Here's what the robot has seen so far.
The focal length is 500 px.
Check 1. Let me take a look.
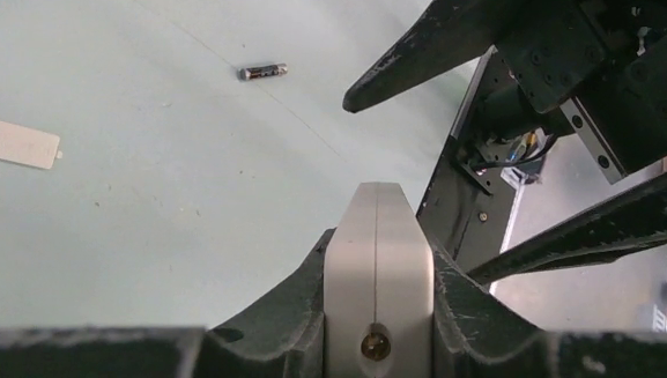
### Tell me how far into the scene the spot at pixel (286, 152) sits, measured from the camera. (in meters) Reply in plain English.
The spot at pixel (286, 152) appears at a camera distance of 0.44 m.

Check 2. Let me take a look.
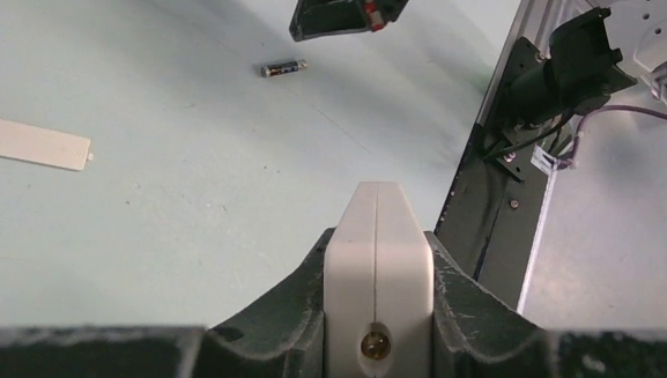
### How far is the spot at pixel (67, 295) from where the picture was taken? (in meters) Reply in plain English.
The spot at pixel (67, 295) lies at roughly 0.33 m from the camera.

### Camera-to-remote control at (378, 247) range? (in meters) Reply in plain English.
The remote control at (378, 247) lies at roughly 0.09 m from the camera.

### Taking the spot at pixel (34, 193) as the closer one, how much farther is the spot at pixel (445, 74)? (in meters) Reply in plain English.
From the camera, the spot at pixel (445, 74) is more distant than the spot at pixel (34, 193) by 0.21 m.

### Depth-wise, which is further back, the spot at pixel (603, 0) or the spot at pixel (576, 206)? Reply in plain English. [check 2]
Between the spot at pixel (576, 206) and the spot at pixel (603, 0), the one that lies farther from the camera is the spot at pixel (603, 0).

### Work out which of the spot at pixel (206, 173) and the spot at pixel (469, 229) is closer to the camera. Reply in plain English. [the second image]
Depth-wise, of the spot at pixel (206, 173) and the spot at pixel (469, 229), the nearer is the spot at pixel (206, 173).

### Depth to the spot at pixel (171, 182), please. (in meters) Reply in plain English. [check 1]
The picture puts the spot at pixel (171, 182) at a depth of 0.38 m.

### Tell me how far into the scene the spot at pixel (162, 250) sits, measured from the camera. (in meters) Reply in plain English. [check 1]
In camera coordinates, the spot at pixel (162, 250) has a depth of 0.37 m.

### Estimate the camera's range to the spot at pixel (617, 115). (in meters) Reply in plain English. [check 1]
The spot at pixel (617, 115) lies at roughly 0.19 m from the camera.

